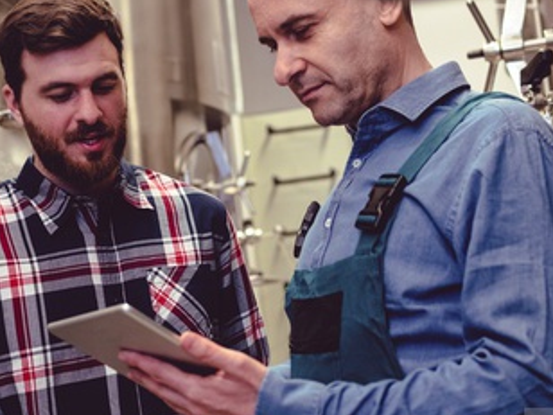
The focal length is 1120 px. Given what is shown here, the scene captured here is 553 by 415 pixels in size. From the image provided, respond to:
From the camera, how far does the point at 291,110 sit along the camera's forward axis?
6.18m

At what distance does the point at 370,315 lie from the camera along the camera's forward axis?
1.11m

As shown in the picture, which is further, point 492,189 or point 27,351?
point 27,351

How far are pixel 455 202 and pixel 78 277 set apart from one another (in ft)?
2.04

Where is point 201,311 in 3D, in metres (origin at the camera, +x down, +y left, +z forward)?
(0.15, 0.11, 1.58)

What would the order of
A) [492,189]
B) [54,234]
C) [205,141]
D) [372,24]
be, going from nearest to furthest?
[492,189], [372,24], [54,234], [205,141]

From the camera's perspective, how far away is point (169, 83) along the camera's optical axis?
415cm

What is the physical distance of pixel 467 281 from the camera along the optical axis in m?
1.05

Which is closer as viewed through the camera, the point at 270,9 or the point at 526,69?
the point at 270,9

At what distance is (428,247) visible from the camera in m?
1.10

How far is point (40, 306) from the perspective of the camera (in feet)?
4.83

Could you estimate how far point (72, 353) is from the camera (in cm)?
148

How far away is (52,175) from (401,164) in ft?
1.93

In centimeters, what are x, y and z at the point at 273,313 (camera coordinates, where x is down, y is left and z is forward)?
(56, 1, 587)

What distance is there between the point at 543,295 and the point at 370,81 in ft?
1.22

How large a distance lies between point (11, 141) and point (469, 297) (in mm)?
1720

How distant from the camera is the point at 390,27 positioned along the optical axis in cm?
129

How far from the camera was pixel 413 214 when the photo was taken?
1.12m

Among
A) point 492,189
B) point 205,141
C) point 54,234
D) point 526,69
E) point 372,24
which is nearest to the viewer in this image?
point 492,189

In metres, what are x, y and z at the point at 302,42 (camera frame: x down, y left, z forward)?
(-0.19, -0.03, 1.29)

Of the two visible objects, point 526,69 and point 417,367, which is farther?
point 526,69

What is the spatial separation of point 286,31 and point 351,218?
245 mm

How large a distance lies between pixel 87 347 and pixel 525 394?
430mm
